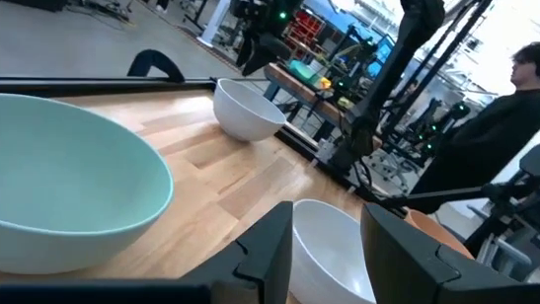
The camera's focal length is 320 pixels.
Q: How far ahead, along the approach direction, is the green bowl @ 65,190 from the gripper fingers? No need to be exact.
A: 16 centimeters
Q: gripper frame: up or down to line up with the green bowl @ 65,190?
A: Down
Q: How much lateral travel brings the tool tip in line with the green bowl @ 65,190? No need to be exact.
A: Left: 22 centimeters
